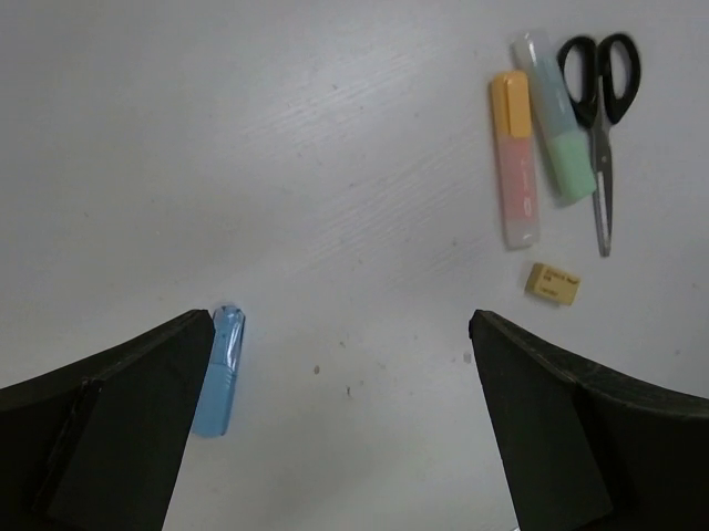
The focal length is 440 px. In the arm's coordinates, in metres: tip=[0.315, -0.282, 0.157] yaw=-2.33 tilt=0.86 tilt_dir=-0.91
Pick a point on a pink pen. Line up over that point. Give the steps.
Pink pen: at (511, 87)
Spot straight below the gripper: (314, 286)
Error right in the picture ≈ 0.130 m
Error up in the picture ≈ 0.130 m
Picture right, in the arm's axes = (cos(yaw), sin(yaw)) = (cos(-2.33), sin(-2.33)) = (-0.688, -0.725)
Picture up, in the arm's axes = (-sin(yaw), cos(yaw)) = (0.725, -0.688)
Move = error right · picture right + error up · picture up = 0.130 · (-0.688, -0.725) + 0.130 · (0.725, -0.688) = (0.005, -0.184) m
New position = tip + move = (0.315, -0.282) + (0.005, -0.184) = (0.320, -0.466) m
Length of the move = √(0.005² + (-0.184)²) = 0.184 m
Lined up before moving (within 0.02 m)? 0.184 ≥ 0.02, so no
